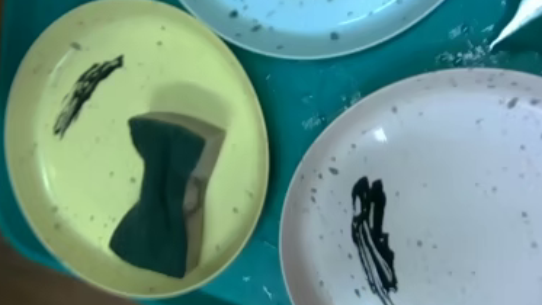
Which lies at the greater depth: point [289, 19] or point [26, 159]?
Point [26, 159]
Say how far point [262, 143] is from point [26, 159].
Around 17.2 cm
Straight-line distance, point [289, 19] to point [134, 233]?
Around 15.5 cm
Guess how far point [317, 254] is from the lens.
Around 28.4 cm
In this picture, how far from the camera is point [358, 217]?
Around 27.7 cm
If I'm looking through this camera, how far away is point [83, 103]?
Around 31.2 cm
